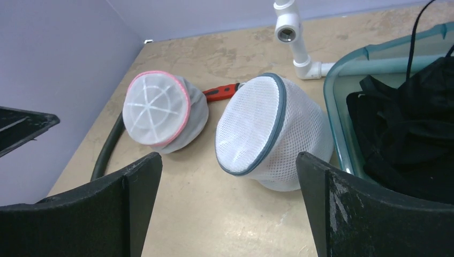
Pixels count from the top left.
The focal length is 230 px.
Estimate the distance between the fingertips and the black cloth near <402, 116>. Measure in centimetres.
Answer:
28.8 cm.
